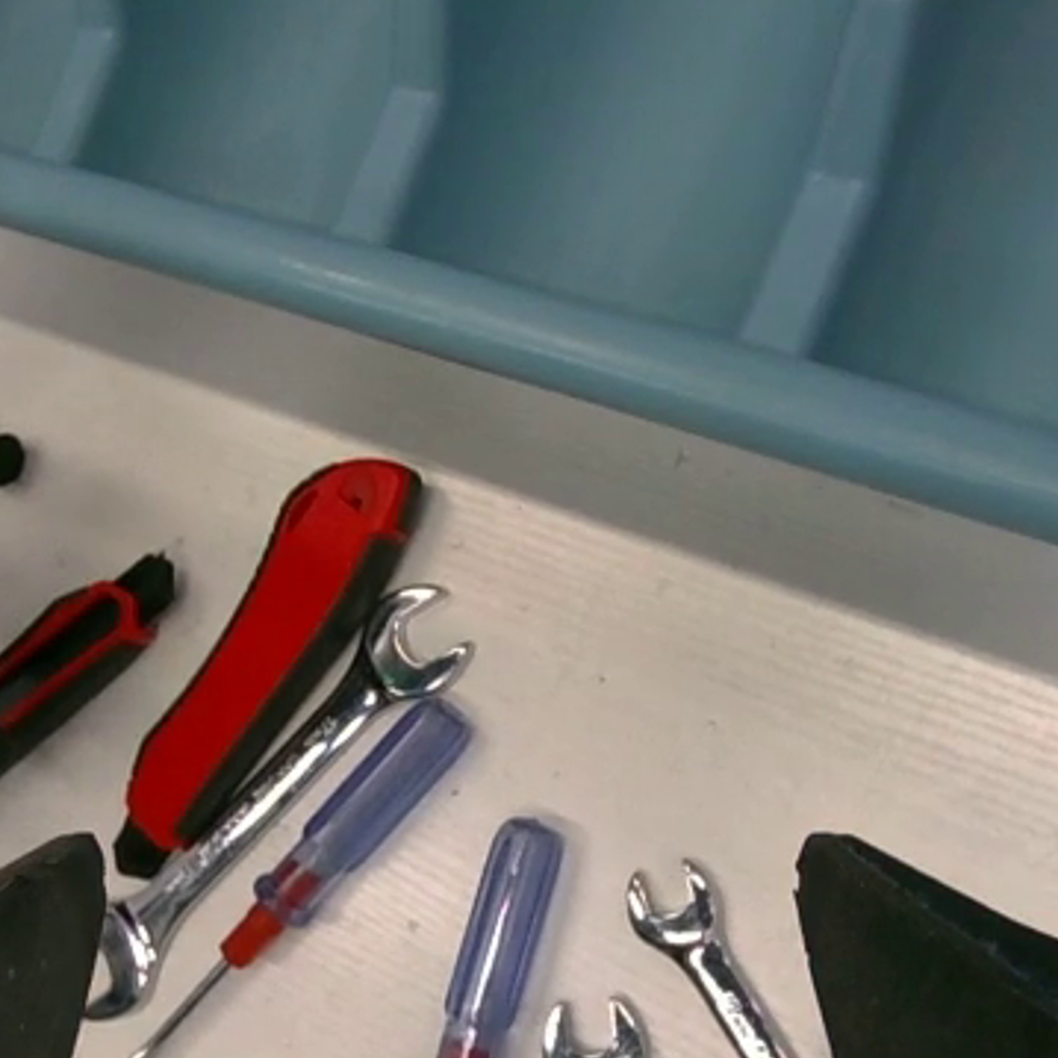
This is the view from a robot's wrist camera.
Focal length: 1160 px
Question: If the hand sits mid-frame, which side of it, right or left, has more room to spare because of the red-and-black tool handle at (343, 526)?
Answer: Right.

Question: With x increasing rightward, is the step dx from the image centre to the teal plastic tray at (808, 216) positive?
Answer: Yes.

